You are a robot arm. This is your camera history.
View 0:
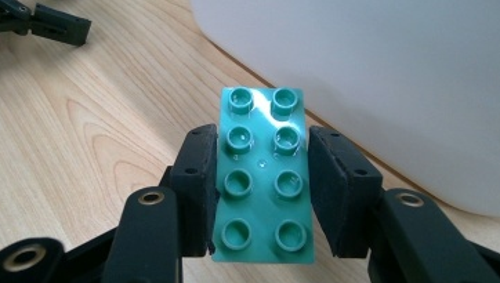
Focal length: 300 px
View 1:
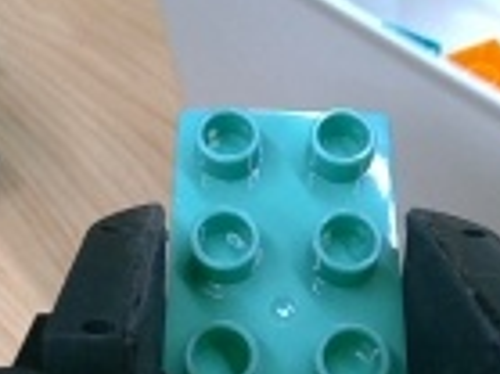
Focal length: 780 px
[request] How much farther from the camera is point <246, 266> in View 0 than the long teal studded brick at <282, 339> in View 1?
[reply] 0.052m
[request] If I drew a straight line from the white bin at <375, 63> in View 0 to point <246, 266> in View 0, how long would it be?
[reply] 0.113m
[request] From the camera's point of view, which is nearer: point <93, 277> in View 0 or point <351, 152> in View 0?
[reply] Point <93, 277> in View 0
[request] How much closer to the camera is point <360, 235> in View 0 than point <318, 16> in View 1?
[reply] 0.087m
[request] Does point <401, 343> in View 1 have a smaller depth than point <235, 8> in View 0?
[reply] Yes
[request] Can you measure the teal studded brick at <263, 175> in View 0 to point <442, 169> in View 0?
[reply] 0.089m
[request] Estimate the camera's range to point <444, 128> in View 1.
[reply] 0.155m
